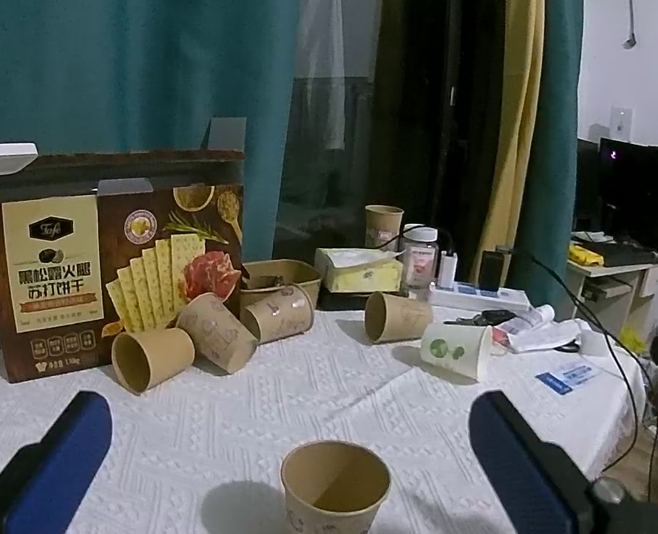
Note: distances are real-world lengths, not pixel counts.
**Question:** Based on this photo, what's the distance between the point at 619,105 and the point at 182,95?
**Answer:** Around 210.1 centimetres, point to point.

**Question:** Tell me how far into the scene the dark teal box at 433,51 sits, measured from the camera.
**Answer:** This image doesn't seem to have a dark teal box in it.

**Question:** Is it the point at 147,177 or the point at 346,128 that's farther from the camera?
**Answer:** The point at 346,128 is further.

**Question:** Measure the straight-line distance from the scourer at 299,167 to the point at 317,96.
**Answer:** I don't see any scourer in this image.

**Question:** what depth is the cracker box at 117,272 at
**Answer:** About 49.2 centimetres.

